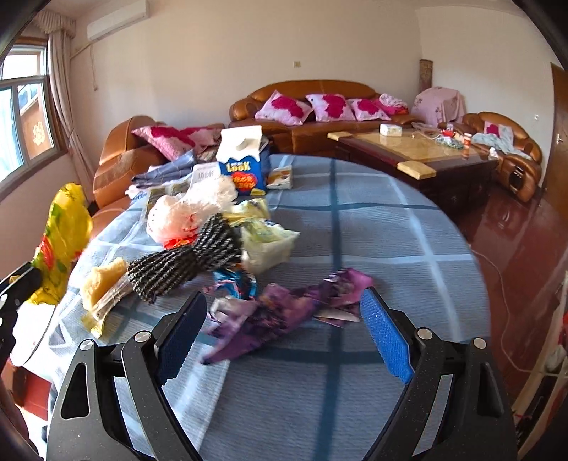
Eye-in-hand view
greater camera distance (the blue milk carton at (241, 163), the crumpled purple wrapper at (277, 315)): the blue milk carton
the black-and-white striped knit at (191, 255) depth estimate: 18.4 cm
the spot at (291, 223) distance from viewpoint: 28.2 cm
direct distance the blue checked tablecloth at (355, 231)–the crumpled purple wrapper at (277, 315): 15.2 cm
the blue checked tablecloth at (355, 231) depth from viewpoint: 25.3 cm
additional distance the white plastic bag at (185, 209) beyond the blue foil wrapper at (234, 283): 4.5 cm
